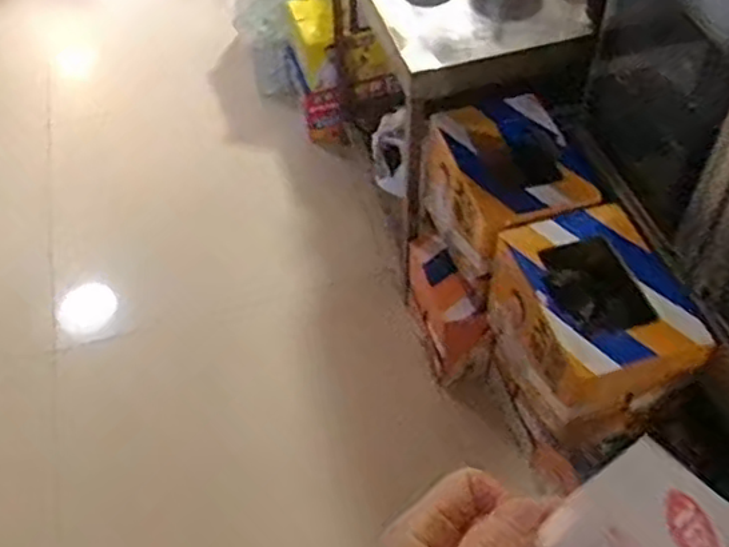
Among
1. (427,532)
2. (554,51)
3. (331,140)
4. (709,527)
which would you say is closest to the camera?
(427,532)

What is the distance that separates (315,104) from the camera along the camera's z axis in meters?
1.899

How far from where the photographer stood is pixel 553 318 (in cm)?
114.0

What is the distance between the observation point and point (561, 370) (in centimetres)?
114.6

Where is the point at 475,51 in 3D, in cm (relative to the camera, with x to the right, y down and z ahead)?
(18.2, -36.5, 125.0)

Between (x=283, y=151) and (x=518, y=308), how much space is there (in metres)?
1.238

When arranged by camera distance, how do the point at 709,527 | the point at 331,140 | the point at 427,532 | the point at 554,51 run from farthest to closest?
the point at 331,140 → the point at 554,51 → the point at 709,527 → the point at 427,532

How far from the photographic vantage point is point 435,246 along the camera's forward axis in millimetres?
1504

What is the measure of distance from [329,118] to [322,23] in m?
0.244

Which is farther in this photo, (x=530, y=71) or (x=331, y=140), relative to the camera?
(x=331, y=140)

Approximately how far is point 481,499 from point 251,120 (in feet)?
6.727

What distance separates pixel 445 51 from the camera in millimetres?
1256

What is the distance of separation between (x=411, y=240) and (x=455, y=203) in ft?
0.666

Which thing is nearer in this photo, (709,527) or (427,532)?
(427,532)

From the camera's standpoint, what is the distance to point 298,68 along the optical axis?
199.4 centimetres

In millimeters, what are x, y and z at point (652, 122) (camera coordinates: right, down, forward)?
(442, -236, 1204)

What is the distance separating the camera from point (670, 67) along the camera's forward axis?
4.055 feet

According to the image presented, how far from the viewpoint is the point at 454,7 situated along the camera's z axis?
1295mm

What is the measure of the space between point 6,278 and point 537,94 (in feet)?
6.606

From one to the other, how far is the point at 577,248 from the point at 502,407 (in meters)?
0.433

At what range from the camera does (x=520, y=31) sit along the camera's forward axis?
1283 millimetres

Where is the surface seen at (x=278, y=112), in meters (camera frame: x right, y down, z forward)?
(-0.254, -0.474, 2.218)

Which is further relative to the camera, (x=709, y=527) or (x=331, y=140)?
(x=331, y=140)
